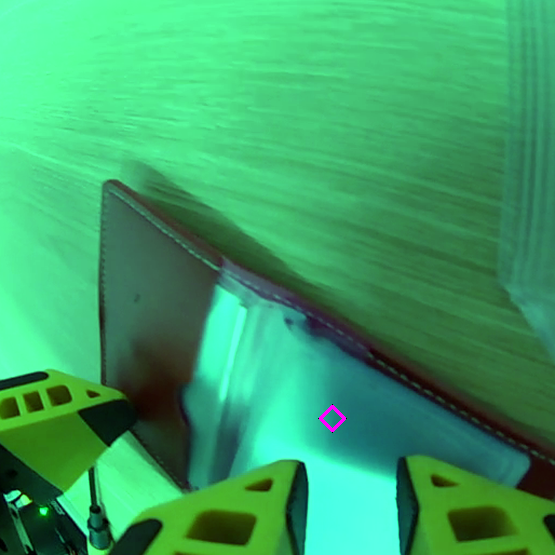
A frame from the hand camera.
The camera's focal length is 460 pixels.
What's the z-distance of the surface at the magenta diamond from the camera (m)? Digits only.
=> 0.10
